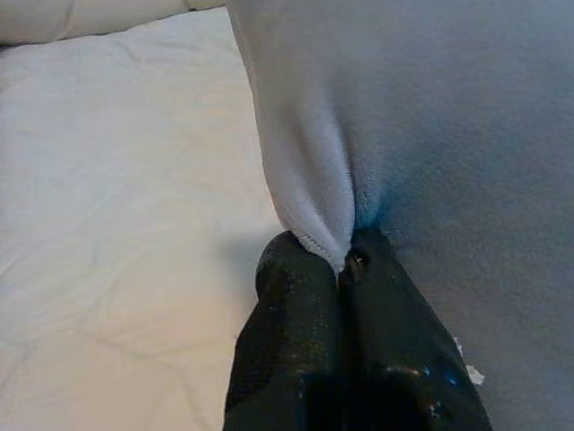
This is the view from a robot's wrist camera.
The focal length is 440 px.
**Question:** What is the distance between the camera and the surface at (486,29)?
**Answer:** 3.3 in.

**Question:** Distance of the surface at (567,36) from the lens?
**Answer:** 3.2 in.

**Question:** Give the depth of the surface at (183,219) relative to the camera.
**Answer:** 16.2 in.

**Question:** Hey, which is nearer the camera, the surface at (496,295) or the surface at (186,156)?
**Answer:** The surface at (496,295).

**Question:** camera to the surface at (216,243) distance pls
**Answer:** 14.9 in.

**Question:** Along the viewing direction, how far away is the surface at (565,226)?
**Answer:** 3.1 in.

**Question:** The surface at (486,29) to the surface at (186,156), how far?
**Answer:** 17.7 in.

